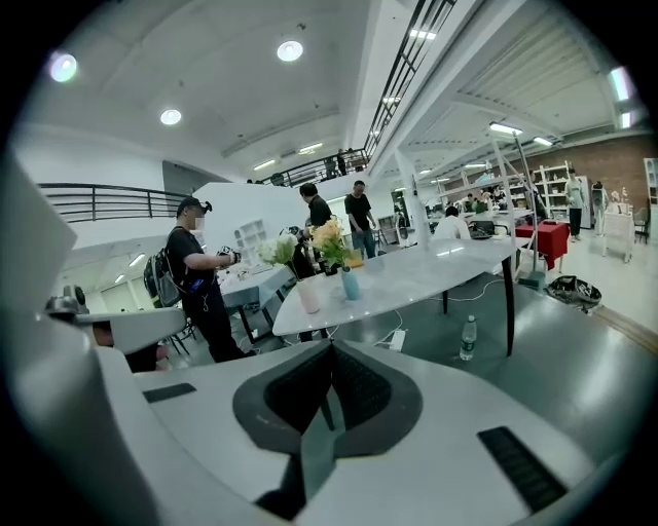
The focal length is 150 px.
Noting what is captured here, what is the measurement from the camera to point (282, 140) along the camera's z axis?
4826 millimetres

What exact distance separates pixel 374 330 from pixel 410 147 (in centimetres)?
394.9

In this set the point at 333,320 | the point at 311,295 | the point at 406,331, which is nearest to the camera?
the point at 333,320

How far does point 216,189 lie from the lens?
356.9 centimetres

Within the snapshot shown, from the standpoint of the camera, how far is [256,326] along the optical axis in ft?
7.062

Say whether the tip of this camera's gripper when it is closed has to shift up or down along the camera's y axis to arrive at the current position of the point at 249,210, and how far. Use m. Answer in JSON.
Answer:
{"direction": "up", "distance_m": 1.526}

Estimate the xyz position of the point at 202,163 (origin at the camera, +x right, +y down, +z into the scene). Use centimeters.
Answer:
(-447.9, -349.6, 381.6)

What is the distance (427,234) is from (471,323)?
9.109 ft

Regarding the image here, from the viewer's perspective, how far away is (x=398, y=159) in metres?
2.853

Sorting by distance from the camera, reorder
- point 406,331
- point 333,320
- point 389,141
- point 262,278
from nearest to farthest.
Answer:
point 333,320, point 406,331, point 262,278, point 389,141

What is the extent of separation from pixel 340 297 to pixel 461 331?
3.854 ft

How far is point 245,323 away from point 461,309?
2.348m

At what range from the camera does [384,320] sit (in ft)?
5.058

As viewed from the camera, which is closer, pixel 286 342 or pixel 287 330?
pixel 287 330

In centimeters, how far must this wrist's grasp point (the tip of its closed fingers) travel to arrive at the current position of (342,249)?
44.3

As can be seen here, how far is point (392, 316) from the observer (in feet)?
5.091

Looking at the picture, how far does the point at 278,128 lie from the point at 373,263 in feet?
21.772

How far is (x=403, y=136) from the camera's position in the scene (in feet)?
7.510

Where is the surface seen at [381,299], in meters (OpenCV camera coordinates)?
(0.169, 0.117, 0.509)

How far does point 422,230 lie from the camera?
3.000 metres

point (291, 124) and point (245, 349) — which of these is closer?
point (245, 349)

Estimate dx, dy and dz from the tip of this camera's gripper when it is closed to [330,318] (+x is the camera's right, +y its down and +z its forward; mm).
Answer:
(1, 121, 380)

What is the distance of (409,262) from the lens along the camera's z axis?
0.773 m

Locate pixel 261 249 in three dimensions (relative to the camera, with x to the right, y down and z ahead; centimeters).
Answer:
(-23.9, -5.5, 49.7)

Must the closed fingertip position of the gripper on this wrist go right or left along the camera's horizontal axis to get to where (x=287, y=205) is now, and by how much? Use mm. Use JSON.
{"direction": "left", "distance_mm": 1181}

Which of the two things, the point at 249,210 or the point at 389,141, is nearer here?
the point at 389,141

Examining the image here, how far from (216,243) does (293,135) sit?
4.818 meters
